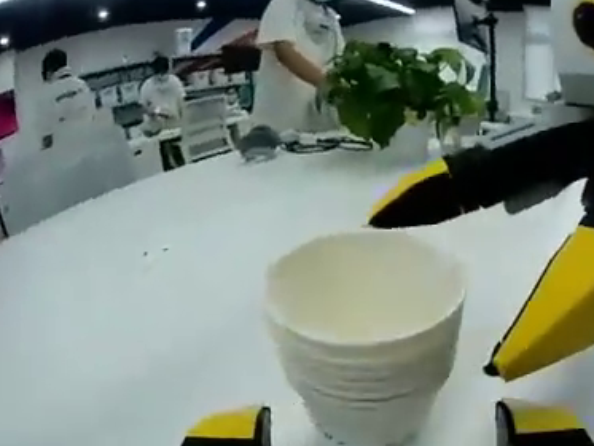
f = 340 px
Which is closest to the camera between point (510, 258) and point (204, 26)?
point (510, 258)
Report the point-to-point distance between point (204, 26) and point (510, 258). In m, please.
6.076 m
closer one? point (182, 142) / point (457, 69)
point (457, 69)
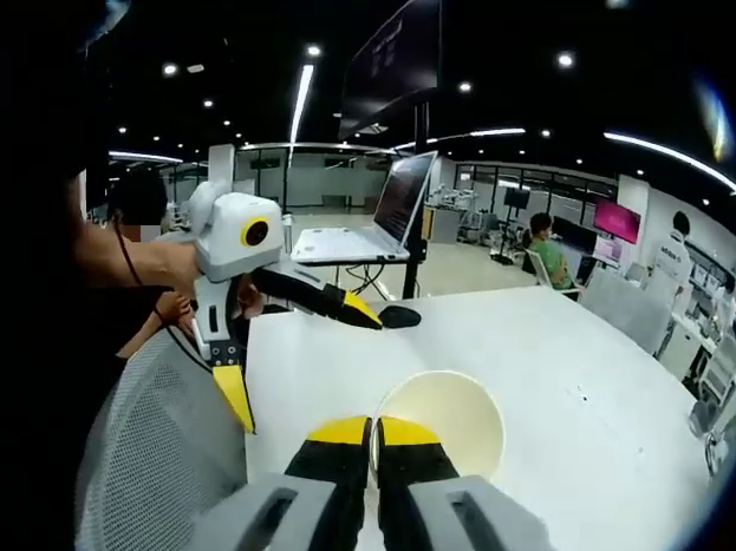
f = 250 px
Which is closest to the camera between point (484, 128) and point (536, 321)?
point (536, 321)
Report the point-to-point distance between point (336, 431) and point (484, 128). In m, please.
5.193 m
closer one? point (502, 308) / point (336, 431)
point (336, 431)
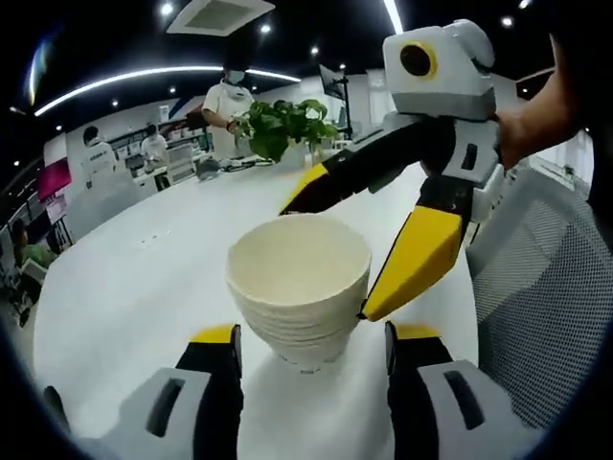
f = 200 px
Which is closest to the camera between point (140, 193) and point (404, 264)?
point (404, 264)
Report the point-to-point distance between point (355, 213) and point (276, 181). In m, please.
0.357 m
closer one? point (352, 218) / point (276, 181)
point (352, 218)
